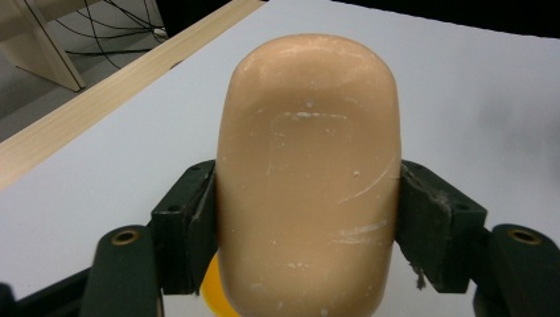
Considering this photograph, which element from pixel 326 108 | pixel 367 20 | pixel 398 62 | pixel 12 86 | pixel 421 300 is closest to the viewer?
pixel 326 108

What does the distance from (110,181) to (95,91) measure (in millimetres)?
190

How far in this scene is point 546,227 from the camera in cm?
21.7

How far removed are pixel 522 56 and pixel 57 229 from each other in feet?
1.83

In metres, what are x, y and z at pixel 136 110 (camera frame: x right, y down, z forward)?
(-0.155, -0.052, 0.308)

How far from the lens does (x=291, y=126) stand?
79mm

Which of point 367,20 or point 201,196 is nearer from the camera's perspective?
point 201,196

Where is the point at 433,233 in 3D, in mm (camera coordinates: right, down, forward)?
(40, 19, 73)

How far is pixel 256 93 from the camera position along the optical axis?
79 millimetres

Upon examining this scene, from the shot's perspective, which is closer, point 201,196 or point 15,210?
point 201,196

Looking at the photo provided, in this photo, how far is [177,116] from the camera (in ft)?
0.99

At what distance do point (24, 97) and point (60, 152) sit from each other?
2.25 metres

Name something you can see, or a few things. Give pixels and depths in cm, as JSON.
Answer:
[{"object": "rounded tan soap-like bar", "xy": [307, 178], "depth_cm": 8.0}]

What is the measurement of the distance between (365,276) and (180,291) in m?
0.05

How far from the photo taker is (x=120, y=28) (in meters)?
2.44

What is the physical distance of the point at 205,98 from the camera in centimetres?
32.3

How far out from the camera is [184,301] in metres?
0.18

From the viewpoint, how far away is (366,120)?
80 mm
